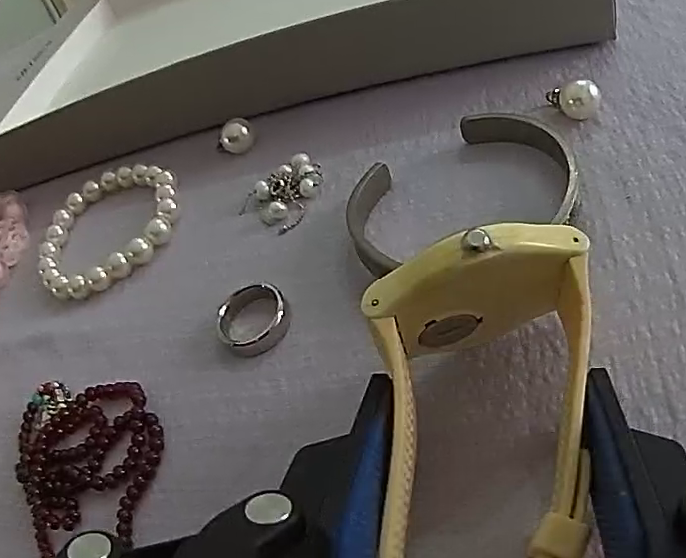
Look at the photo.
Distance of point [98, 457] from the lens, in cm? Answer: 16.2 centimetres from the camera.
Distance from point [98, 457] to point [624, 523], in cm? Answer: I get 14.2 centimetres.
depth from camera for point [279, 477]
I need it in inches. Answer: 5.5 inches or so.
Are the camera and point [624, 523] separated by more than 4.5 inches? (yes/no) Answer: no
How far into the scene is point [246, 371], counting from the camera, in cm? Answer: Point [246, 371] sits about 16.4 centimetres away.
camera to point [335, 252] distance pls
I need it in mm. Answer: About 180 millimetres from the camera.
